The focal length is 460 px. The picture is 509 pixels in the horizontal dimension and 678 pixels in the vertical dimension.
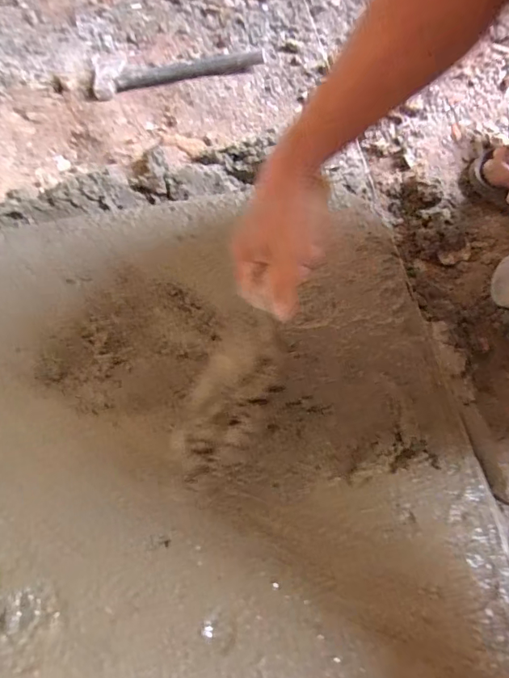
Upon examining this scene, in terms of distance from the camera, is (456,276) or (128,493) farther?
(456,276)

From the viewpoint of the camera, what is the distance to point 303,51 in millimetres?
743

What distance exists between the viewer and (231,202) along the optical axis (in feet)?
1.931

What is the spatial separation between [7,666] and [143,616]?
0.113 m

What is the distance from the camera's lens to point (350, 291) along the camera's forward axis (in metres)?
0.512

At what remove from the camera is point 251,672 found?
1.215ft

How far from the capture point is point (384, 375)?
1.519ft

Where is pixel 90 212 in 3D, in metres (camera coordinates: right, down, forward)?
(-0.211, -0.164, 0.600)

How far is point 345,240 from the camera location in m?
0.546

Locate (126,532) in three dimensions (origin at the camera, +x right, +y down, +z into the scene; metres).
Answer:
(-0.114, 0.174, 0.425)

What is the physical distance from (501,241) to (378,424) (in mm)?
302

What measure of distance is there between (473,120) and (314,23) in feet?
1.129

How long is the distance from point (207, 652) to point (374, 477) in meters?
0.198

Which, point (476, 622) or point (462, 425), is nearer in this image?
point (476, 622)

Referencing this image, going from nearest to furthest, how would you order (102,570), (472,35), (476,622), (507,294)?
1. (472,35)
2. (476,622)
3. (102,570)
4. (507,294)

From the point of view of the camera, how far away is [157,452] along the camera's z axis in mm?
453

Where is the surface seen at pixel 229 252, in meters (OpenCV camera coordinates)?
(-0.029, -0.104, 0.548)

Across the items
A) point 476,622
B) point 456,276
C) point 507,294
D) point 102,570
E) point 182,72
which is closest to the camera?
point 476,622

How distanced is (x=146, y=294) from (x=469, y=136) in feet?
1.614

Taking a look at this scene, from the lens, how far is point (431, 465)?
42.1 centimetres

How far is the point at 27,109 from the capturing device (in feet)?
2.450

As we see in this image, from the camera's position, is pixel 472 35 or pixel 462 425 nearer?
pixel 472 35

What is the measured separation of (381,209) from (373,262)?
0.111 m
